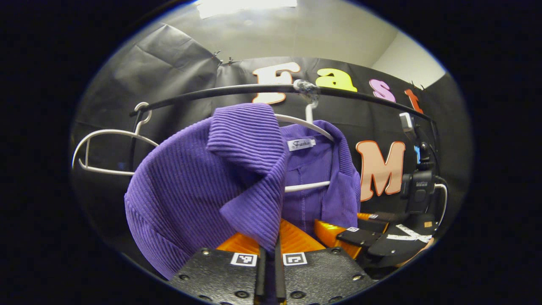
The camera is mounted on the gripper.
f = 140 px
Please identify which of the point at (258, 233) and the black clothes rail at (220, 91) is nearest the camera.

point at (258, 233)

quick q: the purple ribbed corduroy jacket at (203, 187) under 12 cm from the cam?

Yes.

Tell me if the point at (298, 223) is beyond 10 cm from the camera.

Yes.

